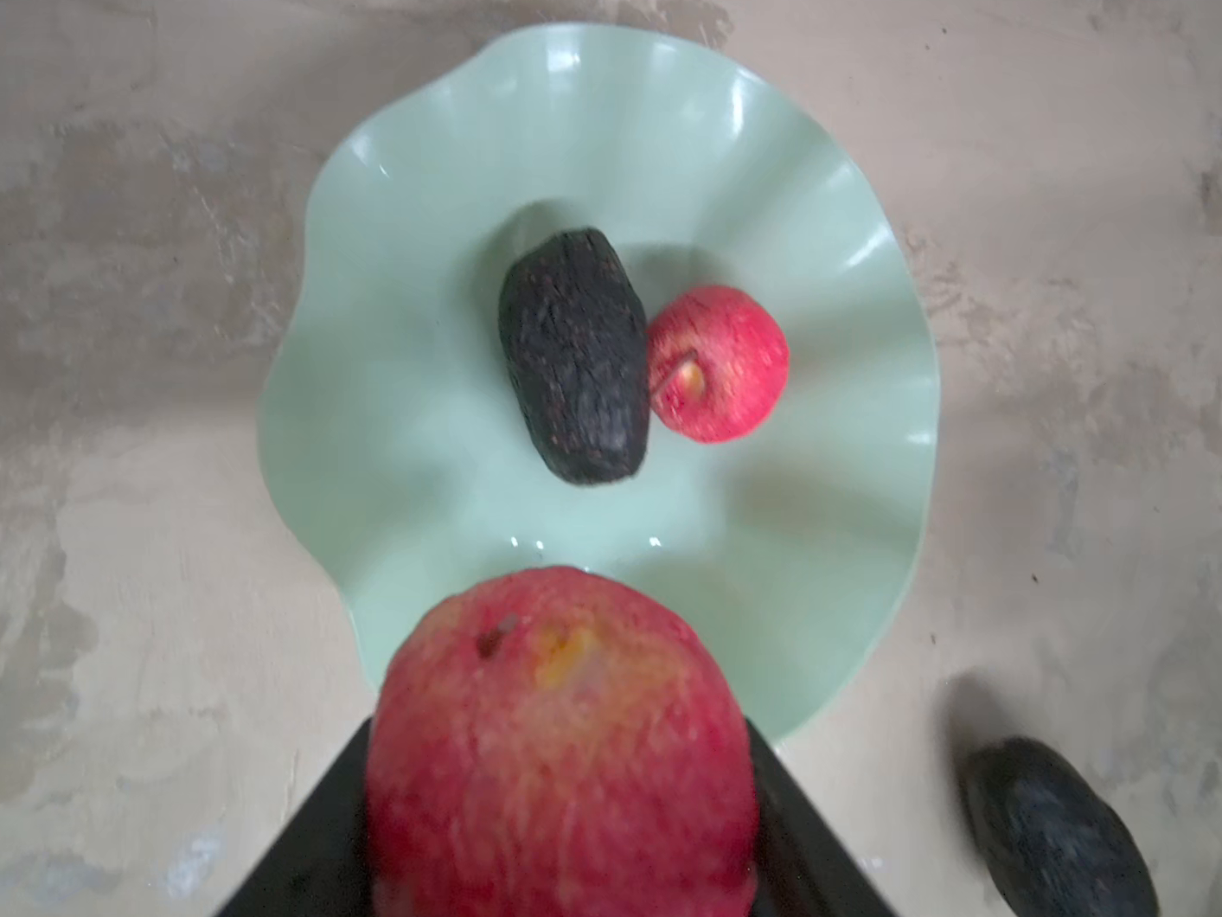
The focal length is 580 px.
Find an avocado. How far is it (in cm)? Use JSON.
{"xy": [572, 312], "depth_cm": 19.1}
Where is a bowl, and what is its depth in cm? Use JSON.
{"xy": [613, 128], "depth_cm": 20.2}
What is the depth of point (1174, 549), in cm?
33.5
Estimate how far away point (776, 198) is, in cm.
21.2
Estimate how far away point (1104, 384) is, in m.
0.327
